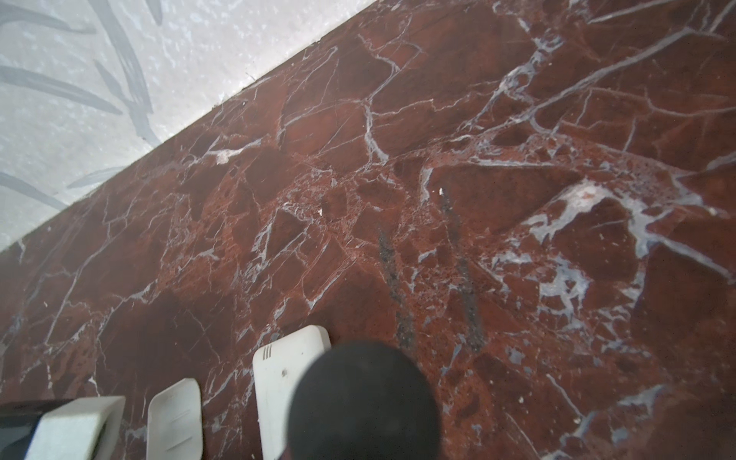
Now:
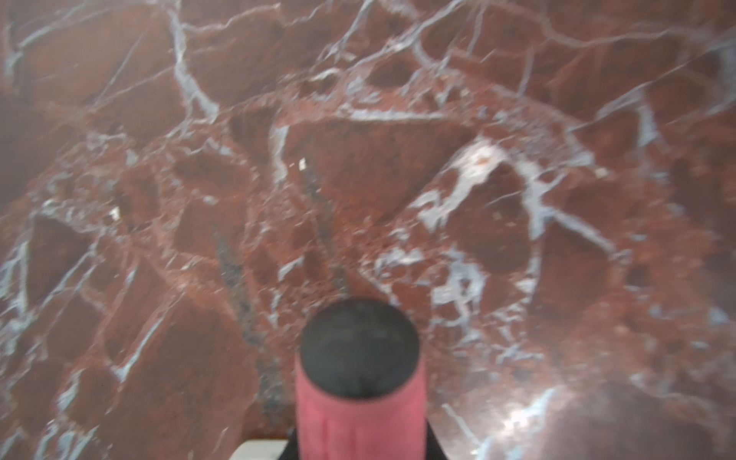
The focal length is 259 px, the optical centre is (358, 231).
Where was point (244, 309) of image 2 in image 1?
[392, 277]
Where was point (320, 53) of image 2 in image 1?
[459, 125]
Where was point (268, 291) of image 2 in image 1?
[410, 268]
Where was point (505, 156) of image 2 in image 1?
[609, 194]
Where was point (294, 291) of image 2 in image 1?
[428, 270]
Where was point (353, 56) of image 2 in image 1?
[482, 127]
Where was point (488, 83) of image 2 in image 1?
[593, 143]
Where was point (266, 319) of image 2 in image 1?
[407, 286]
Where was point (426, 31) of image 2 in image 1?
[540, 111]
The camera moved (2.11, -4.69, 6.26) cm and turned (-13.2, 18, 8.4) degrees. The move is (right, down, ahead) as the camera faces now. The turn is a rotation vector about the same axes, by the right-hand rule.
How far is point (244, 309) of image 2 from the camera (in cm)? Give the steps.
Same point in image 1: (392, 277)
Lens distortion: small
Corrected for the turn = (392, 277) rotated by (13.2, -18, -8.4) degrees = (312, 217)
Shift in y = 217 - 309 = -92 px
Pixels from centre = 217 - 231 = -14 px
Depth = (focal length * move down - pixels from centre * move ahead) / shift = (259 * (-4.69) - (-14) * 6.26) / (-92) = (-1214.71 - (-87.64)) / (-92) = -1127.07 / (-92) = 12.3 cm
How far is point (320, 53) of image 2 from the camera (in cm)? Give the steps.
Same point in image 1: (459, 125)
Lens distortion: small, but non-square pixels can throw off triangulation
Depth: about 14.2 cm
